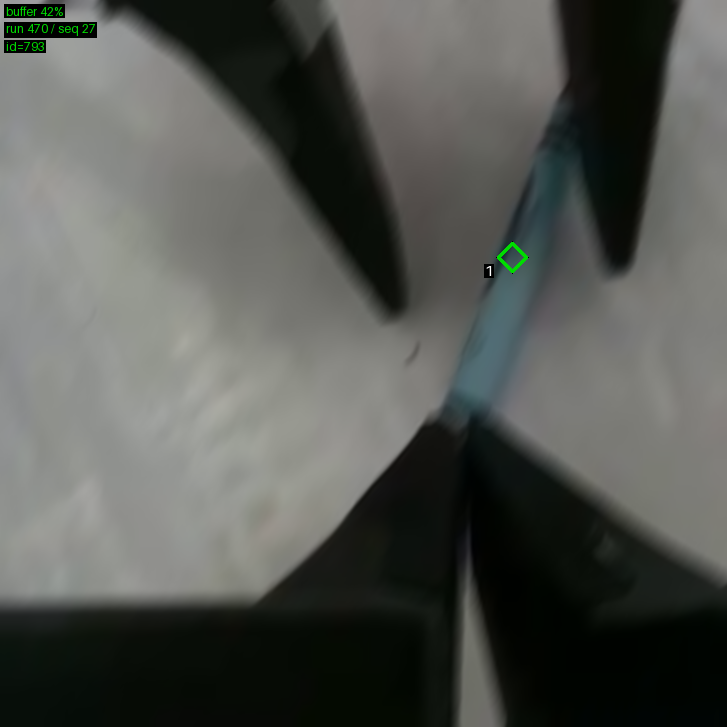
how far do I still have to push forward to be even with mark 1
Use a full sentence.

In the pointing direction, the distance still to close between the jaws and mark 1 is 4.6 cm.

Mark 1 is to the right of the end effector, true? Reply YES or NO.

YES

